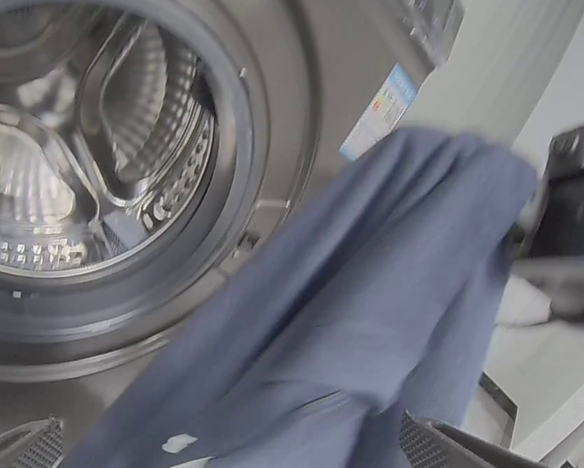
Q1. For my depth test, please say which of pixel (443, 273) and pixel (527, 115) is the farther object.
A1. pixel (527, 115)

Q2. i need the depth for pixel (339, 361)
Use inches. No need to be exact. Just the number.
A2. 5

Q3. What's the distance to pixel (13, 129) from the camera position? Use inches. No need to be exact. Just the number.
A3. 16

